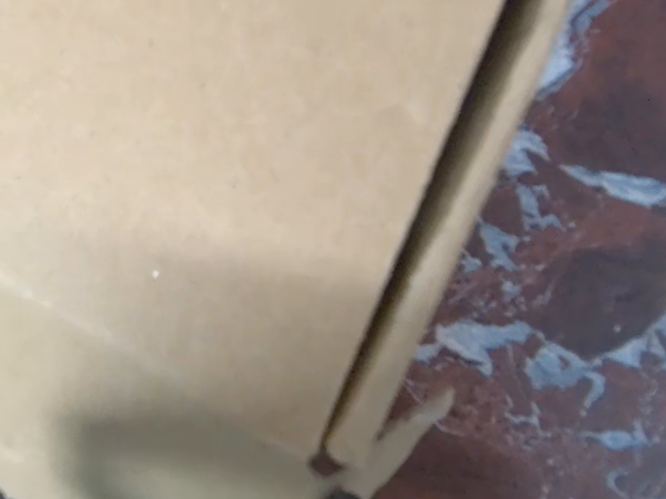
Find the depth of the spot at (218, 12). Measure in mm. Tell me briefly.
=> Depth: 87 mm.
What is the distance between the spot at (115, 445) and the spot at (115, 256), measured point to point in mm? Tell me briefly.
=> Looks like 28 mm.
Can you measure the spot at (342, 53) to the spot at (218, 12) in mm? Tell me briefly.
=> About 18 mm apart.
